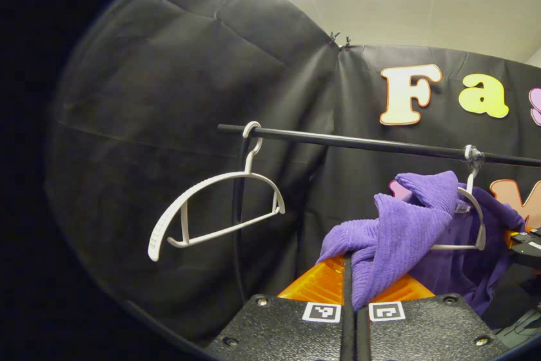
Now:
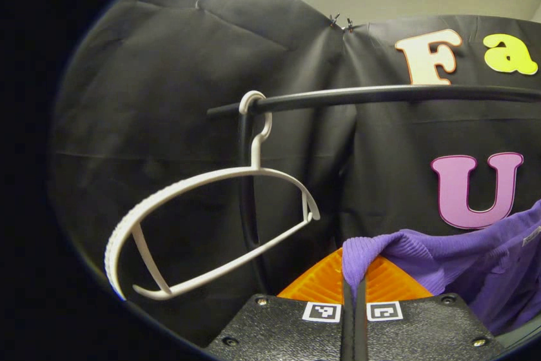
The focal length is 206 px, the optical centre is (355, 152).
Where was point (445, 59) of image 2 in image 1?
[421, 93]
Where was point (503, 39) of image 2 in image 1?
[483, 80]
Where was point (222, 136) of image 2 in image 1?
[220, 137]
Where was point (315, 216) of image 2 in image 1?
[281, 210]
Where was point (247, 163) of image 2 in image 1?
[241, 167]
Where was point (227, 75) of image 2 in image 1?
[231, 85]
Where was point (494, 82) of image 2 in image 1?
[462, 121]
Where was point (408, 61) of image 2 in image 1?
[389, 89]
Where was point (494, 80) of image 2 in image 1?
[462, 119]
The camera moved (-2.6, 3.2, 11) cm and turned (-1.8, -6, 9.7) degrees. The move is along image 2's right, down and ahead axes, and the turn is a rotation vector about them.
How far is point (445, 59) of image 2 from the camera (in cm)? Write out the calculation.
In image 1: (421, 93)
Lens distortion: too large to triangulate
Depth ≈ 63.7 cm
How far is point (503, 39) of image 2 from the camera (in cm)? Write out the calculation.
In image 1: (483, 80)
Lens distortion: too large to triangulate
Depth ≈ 53.9 cm
